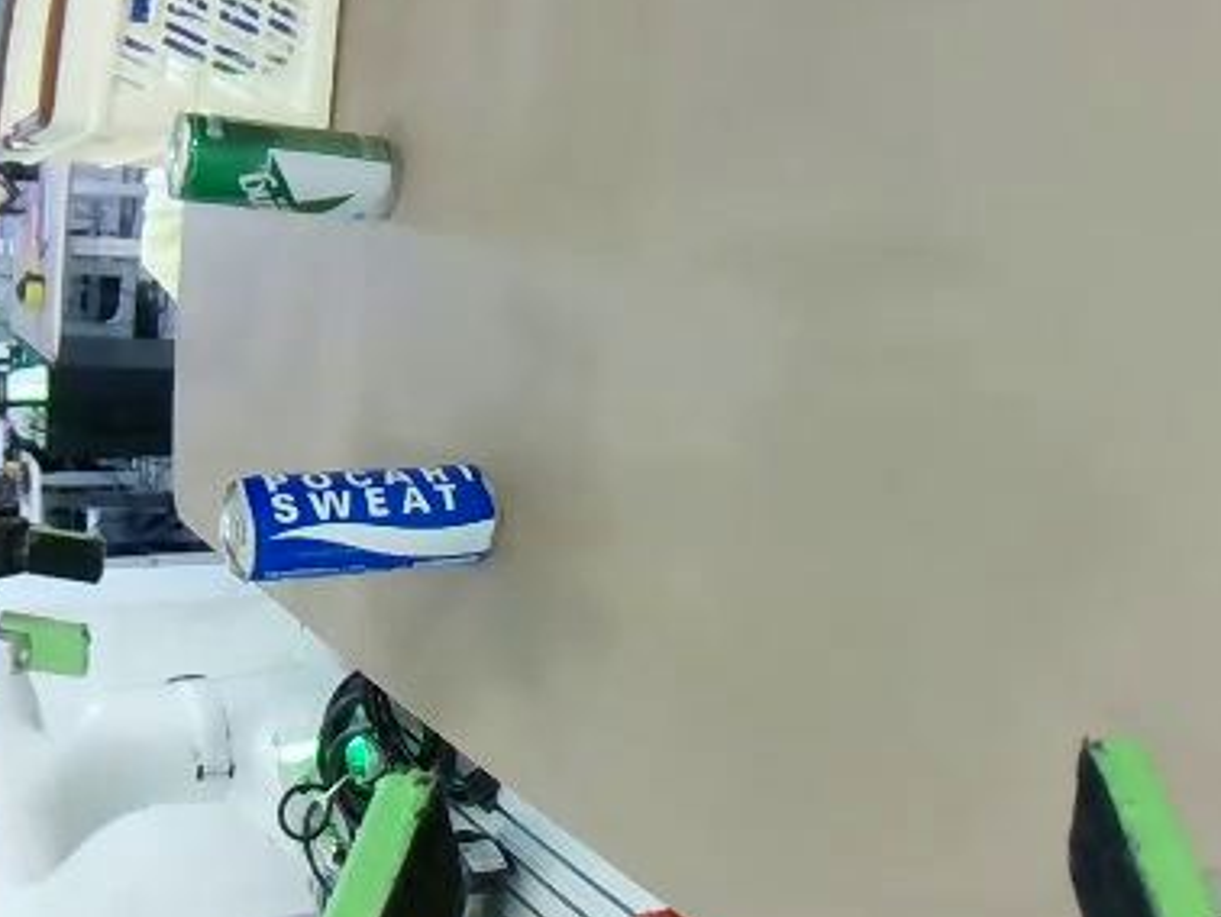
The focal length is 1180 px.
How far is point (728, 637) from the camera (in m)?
0.425
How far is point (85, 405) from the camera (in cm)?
239.0
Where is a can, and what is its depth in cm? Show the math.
Location: (398, 518)
Endpoints: (220, 530), (494, 515)
Size in the image = √((494 − 220)² + (530 − 515)²) = 274 px
Real size ≈ 12.6 cm
Depth = focal length × real size / size in the image = 1180 × 12.6 / 274 = 54.3 cm
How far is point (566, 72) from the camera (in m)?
0.514
